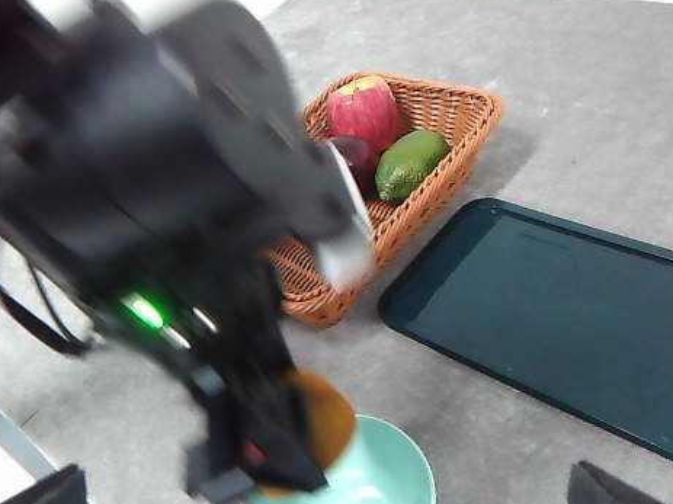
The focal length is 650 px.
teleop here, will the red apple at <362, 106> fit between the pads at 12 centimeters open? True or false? true
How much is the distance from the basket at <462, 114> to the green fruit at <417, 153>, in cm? 7.9 centimeters
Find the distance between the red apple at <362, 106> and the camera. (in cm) 61.5 centimeters
